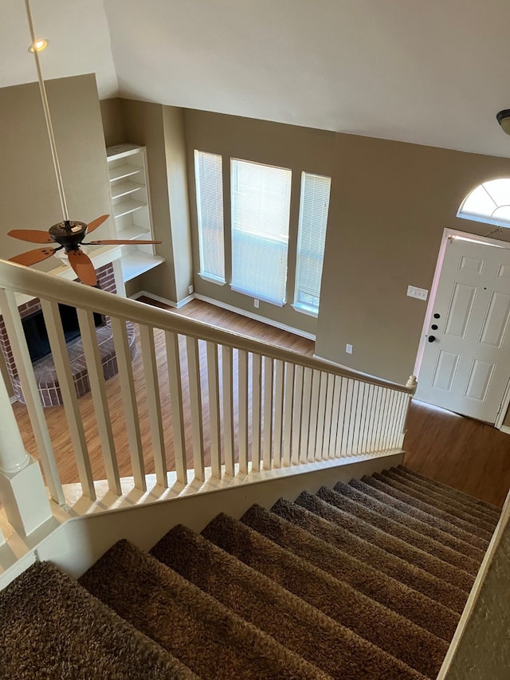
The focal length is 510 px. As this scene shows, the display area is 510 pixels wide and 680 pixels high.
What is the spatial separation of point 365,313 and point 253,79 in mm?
2690

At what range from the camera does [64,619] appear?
1.21 m

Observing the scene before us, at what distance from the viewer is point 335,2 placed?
3.06 m

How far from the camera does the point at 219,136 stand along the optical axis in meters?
6.27

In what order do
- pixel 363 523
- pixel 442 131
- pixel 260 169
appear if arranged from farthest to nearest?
pixel 260 169, pixel 442 131, pixel 363 523

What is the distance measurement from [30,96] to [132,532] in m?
4.33

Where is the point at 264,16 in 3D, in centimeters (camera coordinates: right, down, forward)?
(6, -218, 344)

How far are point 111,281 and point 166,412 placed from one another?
1978 mm

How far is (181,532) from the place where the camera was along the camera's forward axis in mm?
1819

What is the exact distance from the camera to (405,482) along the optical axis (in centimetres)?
413

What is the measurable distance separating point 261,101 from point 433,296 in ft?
8.45

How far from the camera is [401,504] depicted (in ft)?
10.6

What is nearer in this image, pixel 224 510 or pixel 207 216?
pixel 224 510

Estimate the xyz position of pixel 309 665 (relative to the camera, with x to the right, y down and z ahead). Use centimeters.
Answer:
(14, 83, 130)

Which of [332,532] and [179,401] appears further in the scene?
[332,532]

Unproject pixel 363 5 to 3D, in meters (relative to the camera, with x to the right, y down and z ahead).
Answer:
(0.64, -1.96, 2.98)

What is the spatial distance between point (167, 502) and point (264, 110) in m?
4.37

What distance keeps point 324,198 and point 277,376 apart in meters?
4.05

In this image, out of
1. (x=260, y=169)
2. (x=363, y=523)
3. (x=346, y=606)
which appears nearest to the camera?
(x=346, y=606)

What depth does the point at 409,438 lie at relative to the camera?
5.40 metres

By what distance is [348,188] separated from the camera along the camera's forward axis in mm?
5281

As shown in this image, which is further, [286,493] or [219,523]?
[286,493]

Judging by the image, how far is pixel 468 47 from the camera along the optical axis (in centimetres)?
304
